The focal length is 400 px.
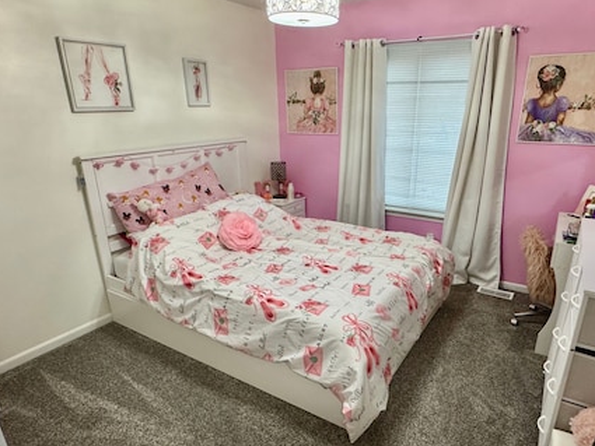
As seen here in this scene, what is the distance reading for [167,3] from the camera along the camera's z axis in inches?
124

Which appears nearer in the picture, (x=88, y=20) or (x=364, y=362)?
(x=364, y=362)

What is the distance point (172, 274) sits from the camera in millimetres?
2466

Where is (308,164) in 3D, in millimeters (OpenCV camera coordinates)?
(135, -619, 4294)

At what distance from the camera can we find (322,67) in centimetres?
394

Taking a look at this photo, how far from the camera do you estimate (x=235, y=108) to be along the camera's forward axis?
12.6ft

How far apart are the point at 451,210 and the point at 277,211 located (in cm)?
153

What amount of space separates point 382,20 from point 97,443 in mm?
3673

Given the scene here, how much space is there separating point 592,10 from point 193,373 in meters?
3.58

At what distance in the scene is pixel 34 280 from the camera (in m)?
2.66

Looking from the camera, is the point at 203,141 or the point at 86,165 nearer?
the point at 86,165

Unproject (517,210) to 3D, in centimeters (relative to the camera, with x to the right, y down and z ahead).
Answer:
(186, -10, 322)

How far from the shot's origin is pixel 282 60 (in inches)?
165

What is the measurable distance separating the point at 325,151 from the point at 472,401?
2.78 meters

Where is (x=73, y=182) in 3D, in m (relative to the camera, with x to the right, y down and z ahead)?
(-1.47, -0.26, 2.78)

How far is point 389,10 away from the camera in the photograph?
3463 mm

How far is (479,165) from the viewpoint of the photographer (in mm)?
3244

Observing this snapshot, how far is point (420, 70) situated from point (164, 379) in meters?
3.14

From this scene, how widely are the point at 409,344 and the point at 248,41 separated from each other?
3.09 metres

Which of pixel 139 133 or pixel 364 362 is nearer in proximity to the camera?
pixel 364 362

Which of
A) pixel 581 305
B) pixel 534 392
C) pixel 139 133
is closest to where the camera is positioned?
pixel 581 305

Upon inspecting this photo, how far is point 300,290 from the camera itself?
2224 mm

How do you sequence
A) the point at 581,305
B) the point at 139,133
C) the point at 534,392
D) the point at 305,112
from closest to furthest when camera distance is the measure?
the point at 581,305 < the point at 534,392 < the point at 139,133 < the point at 305,112
